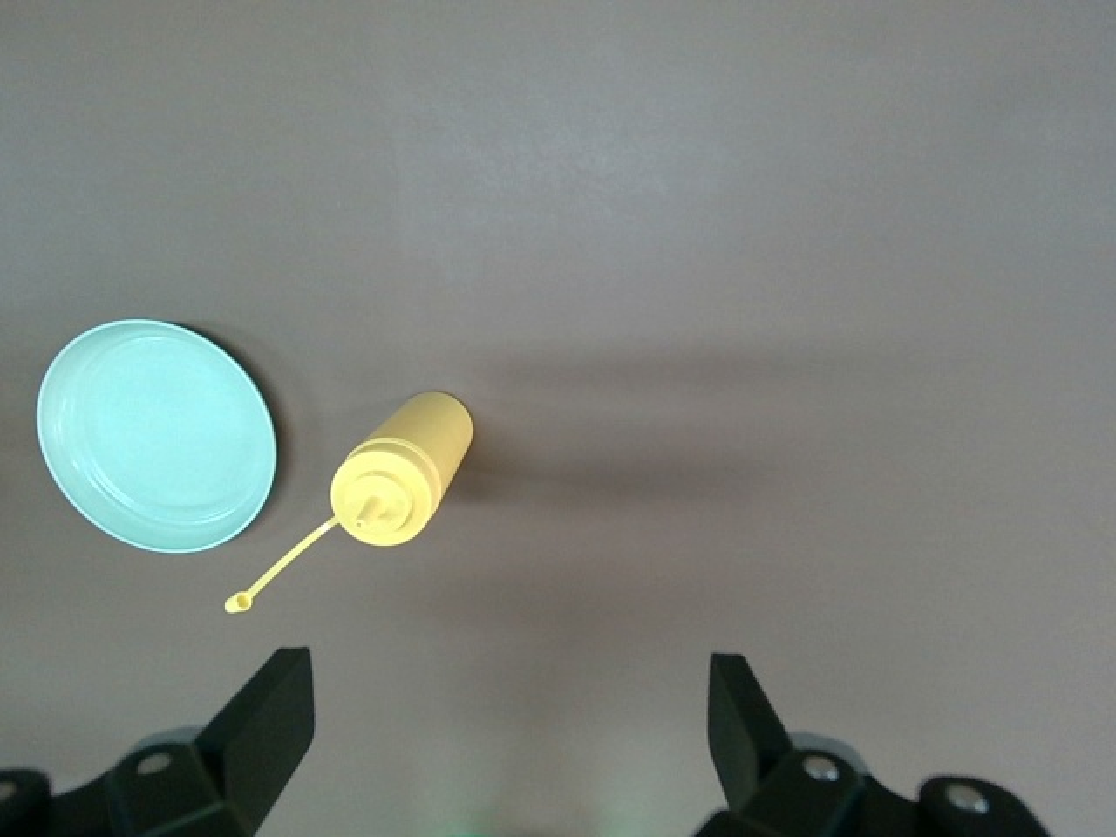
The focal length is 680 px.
- Look at the yellow squeeze bottle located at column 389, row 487: is the mint-green plate located at column 157, row 435 to its left or its right in the photo?
- Left
- So the gripper opens to 10 cm. Is the mint-green plate located at column 157, row 435 too wide for it? (Y/N)
- Y
- Seen from the camera, does the mint-green plate located at column 157, row 435 have to move closer or farther to get over to the yellow squeeze bottle?
- Closer
